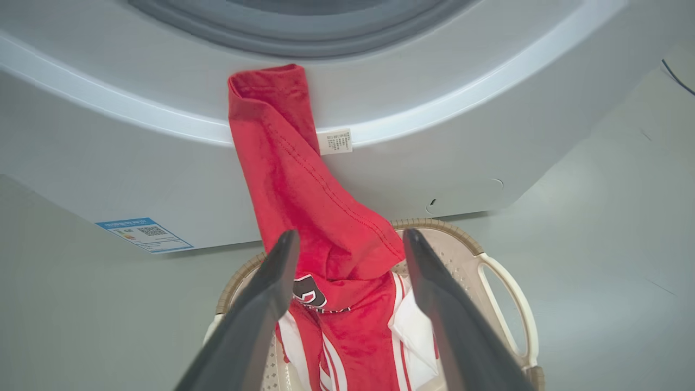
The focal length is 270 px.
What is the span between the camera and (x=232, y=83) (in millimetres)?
176

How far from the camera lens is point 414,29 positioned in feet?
0.565

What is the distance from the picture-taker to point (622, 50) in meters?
0.174

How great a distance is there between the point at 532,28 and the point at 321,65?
140mm

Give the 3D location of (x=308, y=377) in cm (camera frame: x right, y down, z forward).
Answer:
(-4.3, 18.6, 29.1)

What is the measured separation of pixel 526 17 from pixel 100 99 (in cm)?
28.4

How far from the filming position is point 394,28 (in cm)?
17.1

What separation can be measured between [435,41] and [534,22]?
6.1 centimetres

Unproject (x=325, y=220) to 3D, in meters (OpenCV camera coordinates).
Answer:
(-0.018, 0.009, 0.215)

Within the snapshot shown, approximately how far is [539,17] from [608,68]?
84 mm

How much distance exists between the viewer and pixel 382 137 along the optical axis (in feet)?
0.756

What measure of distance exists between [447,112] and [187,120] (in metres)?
0.206

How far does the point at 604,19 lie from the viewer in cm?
15.3

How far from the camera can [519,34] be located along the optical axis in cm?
16.8

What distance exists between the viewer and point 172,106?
0.634 ft

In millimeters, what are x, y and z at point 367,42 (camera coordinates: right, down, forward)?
(13, -114, 178)

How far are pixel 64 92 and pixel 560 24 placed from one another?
316 mm

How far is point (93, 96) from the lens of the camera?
16.9 cm
